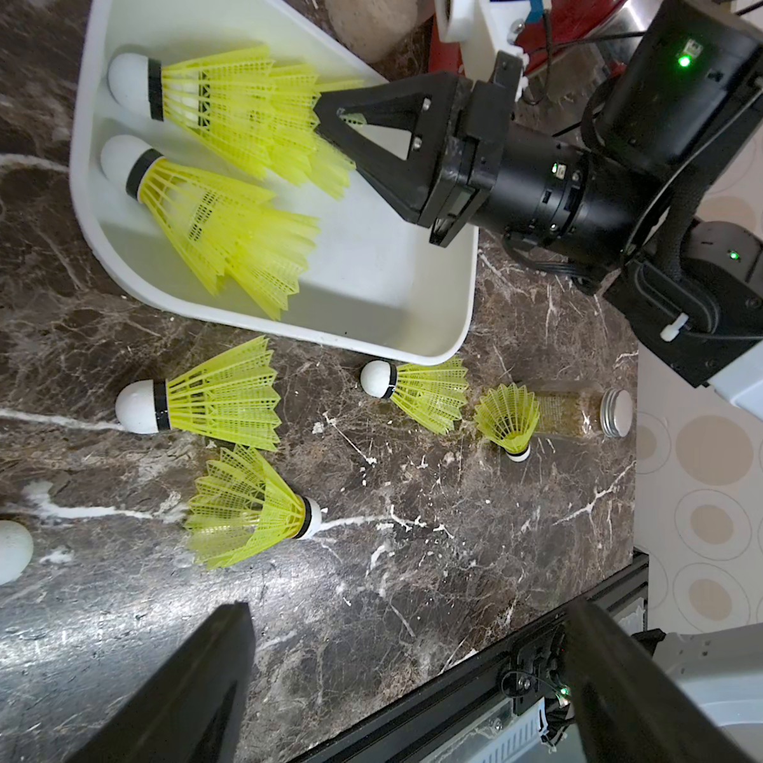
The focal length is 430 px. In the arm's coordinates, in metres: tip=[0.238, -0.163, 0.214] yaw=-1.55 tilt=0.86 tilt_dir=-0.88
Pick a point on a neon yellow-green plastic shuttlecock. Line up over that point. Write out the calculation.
Neon yellow-green plastic shuttlecock: pixel (245, 512)
Going straight down, the gripper lands at: (167, 481)
Gap right in the picture ≈ 0.045 m
Gap up in the picture ≈ -0.025 m
Picture right, in the arm's axes = (cos(yaw), sin(yaw)) = (cos(-1.55), sin(-1.55)) = (0.021, -1.000)
Picture up, in the arm's axes = (-sin(yaw), cos(yaw)) = (1.000, 0.021)
Move = gap right × picture right + gap up × picture up = 0.045 × (0.021, -1.000) + (-0.025) × (1.000, 0.021) = (-0.024, -0.046) m
New position = tip + move = (0.238, -0.163) + (-0.024, -0.046) = (0.214, -0.209) m
Length of the move = √((-0.024)² + (-0.046)²) = 0.052 m
Lined up before moving (within 0.02 m)? 0.052 ≥ 0.02, so no
